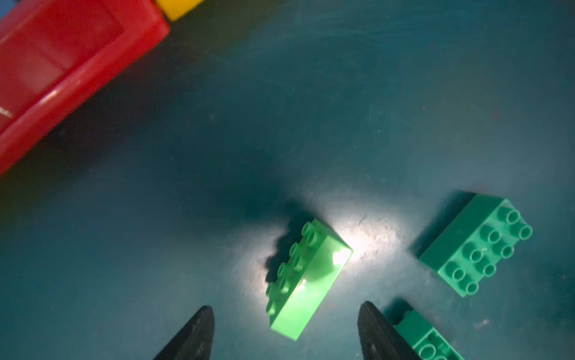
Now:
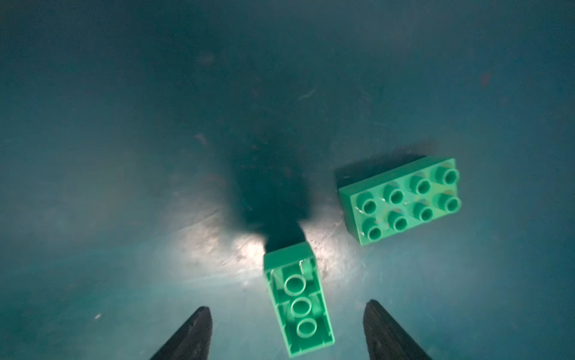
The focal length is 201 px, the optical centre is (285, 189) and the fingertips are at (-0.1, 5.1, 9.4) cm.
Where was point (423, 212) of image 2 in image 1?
[504, 249]
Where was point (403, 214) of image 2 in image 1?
[489, 259]
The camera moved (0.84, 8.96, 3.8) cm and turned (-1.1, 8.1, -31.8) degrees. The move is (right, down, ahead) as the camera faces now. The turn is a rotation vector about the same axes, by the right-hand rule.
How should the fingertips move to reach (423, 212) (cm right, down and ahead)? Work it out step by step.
Same point in image 1: (504, 249)
Lens distortion: small
Without the rotation = (504, 249) rotated by (1.1, -8.1, 31.8) degrees = (397, 325)
Parallax in y = 325 − 212 = 113 px
Pixels from centre = 325 − 189 = 136 px
Depth = (focal length × move down − pixels from centre × move ahead) / parallax = (201 × 8.96 − 136 × 3.8) / 113 = (1800.96 − 516.8) / 113 = 1284.16 / 113 = 11.4 cm
Right of the camera = (x − centre x) × depth / focal length = (423 − 285) × 11.4 / 201 = 7.8 cm
Down from the camera = (y − centre y) × depth / focal length = (212 − 189) × 11.4 / 201 = 1.3 cm
Offset = (right, down, depth) − fingertips = (7.8, 1.3, 11.4) − (-0.1, 5.1, 9.4) = (7.9, -3.8, 2.0) cm
Would closing now pinch that exact spot? no
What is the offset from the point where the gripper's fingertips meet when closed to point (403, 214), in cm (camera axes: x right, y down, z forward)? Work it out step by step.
Same point in image 1: (489, 259)
Lens distortion: small
Without the rotation = (489, 259) rotated by (1.1, -8.1, 31.8) degrees = (382, 327)
Parallax in y = 327 − 214 = 113 px
Pixels from centre = 327 − 189 = 138 px
Depth = (focal length × move down − pixels from centre × move ahead) / parallax = (201 × 8.96 − 138 × 3.8) / 113 = (1800.96 − 524.4) / 113 = 1276.56 / 113 = 11.3 cm
Right of the camera = (x − centre x) × depth / focal length = (403 − 285) × 11.3 / 201 = 6.6 cm
Down from the camera = (y − centre y) × depth / focal length = (214 − 189) × 11.3 / 201 = 1.4 cm
Offset = (right, down, depth) − fingertips = (6.6, 1.4, 11.3) − (-0.1, 5.1, 9.4) = (6.7, -3.7, 1.9) cm
Would closing now pinch that exact spot? no
